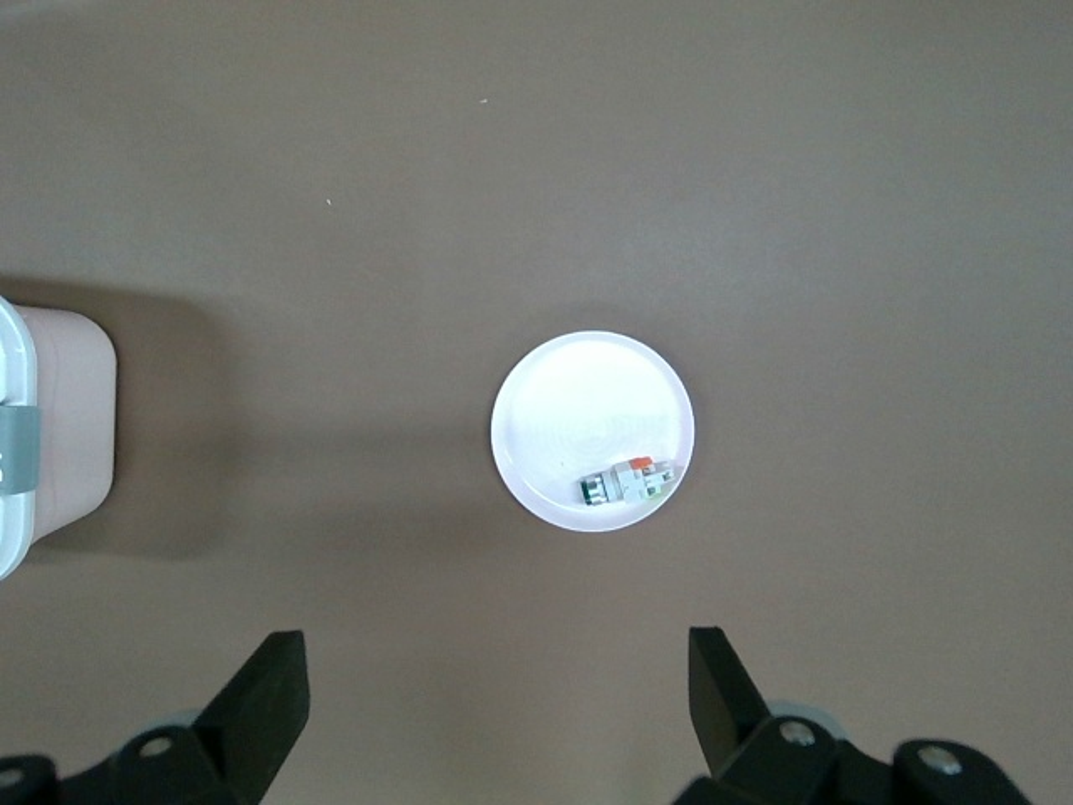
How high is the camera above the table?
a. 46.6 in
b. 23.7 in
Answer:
b. 23.7 in
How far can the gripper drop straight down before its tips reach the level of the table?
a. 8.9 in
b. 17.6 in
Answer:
b. 17.6 in
